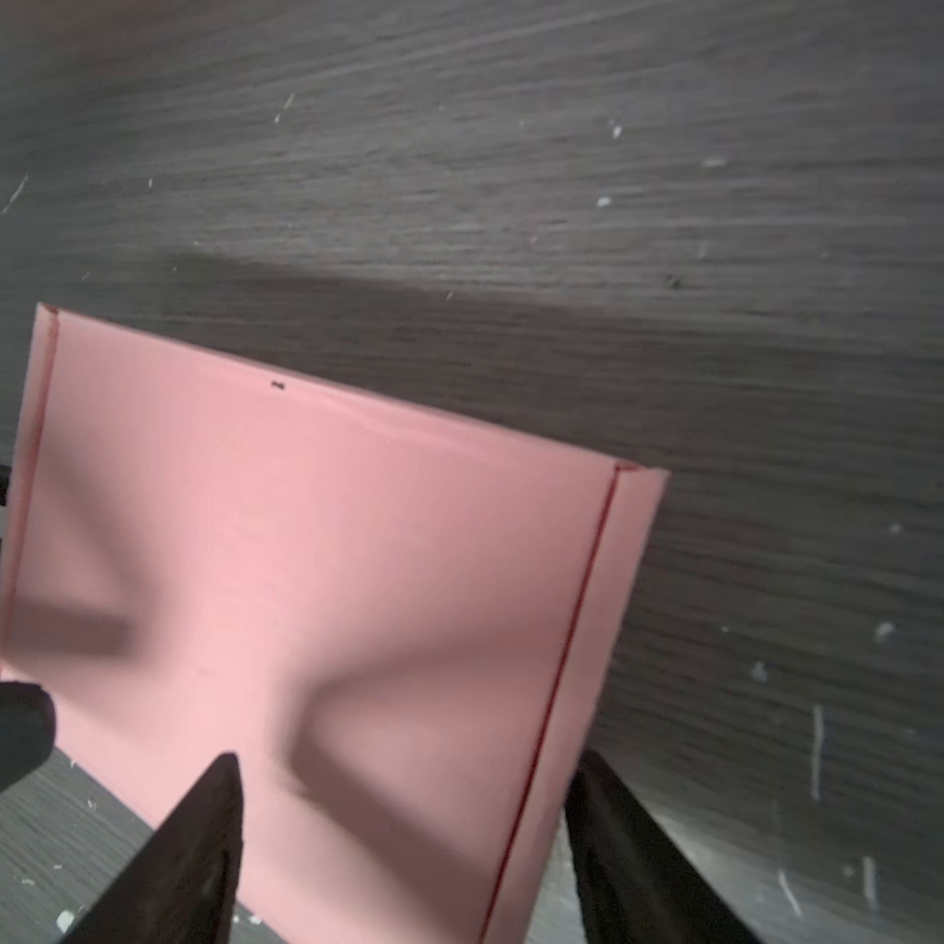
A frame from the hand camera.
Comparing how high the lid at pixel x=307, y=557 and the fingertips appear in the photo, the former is higher.
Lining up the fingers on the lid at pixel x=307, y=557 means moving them 0.018 m left and 0.028 m up.
